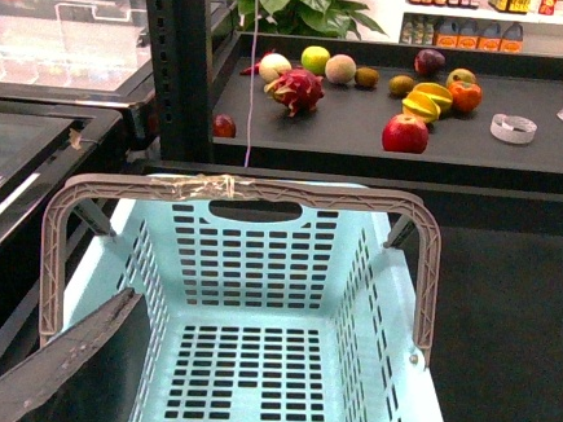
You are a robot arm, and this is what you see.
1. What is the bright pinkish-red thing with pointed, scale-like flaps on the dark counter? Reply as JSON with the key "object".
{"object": "dragon fruit"}
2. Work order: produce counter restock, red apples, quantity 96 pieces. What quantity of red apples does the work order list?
96 pieces
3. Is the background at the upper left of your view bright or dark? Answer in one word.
Bright
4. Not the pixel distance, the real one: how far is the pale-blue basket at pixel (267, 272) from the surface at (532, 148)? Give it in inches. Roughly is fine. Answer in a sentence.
The pale-blue basket at pixel (267, 272) and the surface at (532, 148) are 32 inches apart.
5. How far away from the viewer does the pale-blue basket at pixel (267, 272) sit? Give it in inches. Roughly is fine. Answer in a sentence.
The scene depth at the pale-blue basket at pixel (267, 272) is 26 inches.
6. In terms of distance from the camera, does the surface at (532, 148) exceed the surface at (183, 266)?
Yes
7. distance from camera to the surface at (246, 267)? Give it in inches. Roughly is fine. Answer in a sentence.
From the viewpoint of this photo, the surface at (246, 267) is 26 inches away.
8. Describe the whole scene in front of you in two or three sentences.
A pale, light-blue basket with slotted sides and a brown-edged handle or frame around it sits in the foreground. Behind it is a dark counter with assorted fruit scattered on it and a roll of white tape at the right. Green leaves and a shelf of bottles are visible in the background.
